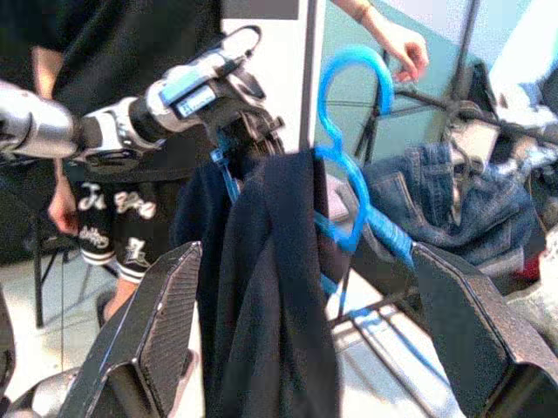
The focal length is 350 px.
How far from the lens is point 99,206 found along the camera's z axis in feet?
2.53

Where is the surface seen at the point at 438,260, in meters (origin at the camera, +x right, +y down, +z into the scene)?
(0.044, 0.015, 0.096)

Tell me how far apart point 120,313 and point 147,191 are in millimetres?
713

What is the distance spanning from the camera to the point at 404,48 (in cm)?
68.7

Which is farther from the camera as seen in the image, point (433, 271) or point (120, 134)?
point (120, 134)

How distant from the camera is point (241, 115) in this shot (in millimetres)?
337

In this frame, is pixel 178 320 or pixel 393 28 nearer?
pixel 178 320

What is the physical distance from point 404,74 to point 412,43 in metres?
0.06

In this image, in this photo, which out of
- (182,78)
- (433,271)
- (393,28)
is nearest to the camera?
(433,271)

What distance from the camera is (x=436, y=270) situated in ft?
0.32

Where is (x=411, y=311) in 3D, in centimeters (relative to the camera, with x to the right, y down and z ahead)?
(42.4, 33.7, 111.0)

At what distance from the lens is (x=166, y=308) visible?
79 mm

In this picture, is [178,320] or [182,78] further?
[182,78]

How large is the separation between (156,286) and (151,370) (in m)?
0.02

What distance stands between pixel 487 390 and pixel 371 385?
103.9 centimetres

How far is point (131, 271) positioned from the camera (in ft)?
2.57

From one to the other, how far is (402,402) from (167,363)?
105.8 cm

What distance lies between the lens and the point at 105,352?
0.07 metres

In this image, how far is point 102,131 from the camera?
0.41m

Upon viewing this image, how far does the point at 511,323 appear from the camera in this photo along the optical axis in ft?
0.24

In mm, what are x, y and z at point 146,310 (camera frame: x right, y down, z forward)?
(-29, 23, 76)

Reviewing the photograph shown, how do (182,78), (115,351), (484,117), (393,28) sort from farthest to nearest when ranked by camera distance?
1. (393,28)
2. (484,117)
3. (182,78)
4. (115,351)

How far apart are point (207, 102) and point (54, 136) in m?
0.17
